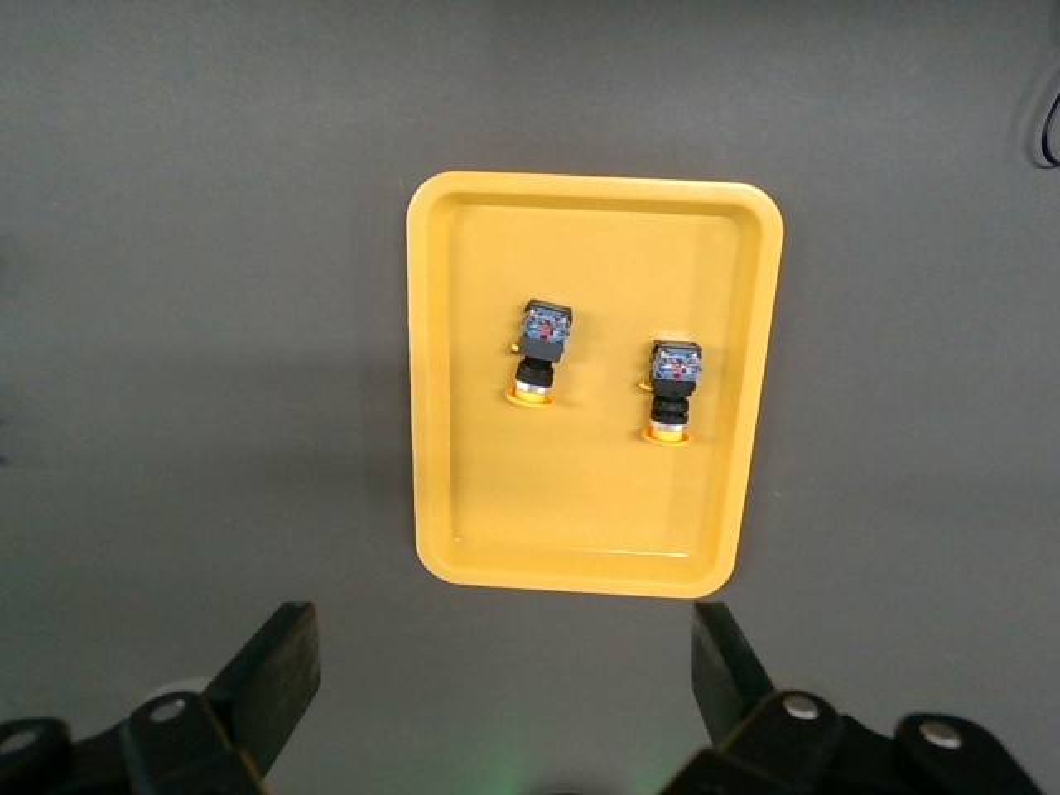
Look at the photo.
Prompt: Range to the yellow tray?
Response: 0.55 m

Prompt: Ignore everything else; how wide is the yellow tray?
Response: 0.27 m

